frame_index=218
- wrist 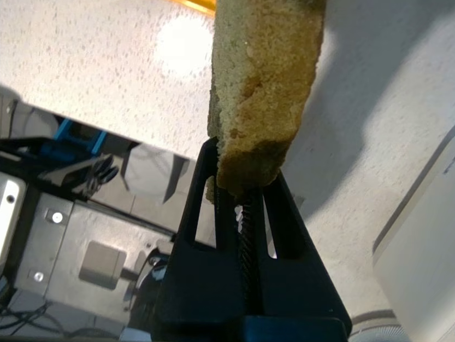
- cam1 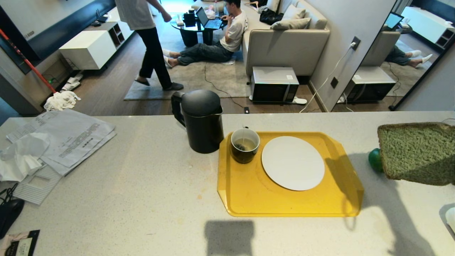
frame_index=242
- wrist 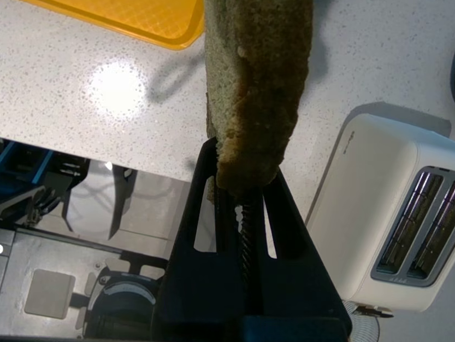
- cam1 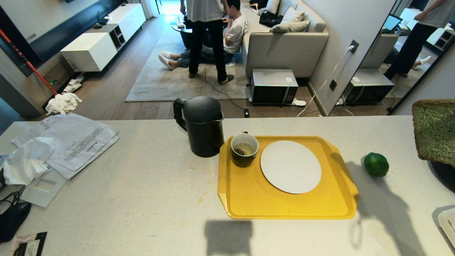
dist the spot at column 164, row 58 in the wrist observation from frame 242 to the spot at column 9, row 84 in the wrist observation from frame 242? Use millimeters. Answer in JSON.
{"estimate_mm": 201}
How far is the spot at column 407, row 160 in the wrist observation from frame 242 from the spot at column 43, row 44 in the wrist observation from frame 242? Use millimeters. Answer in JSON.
{"estimate_mm": 438}
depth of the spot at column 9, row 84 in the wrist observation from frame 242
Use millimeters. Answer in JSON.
{"estimate_mm": 432}
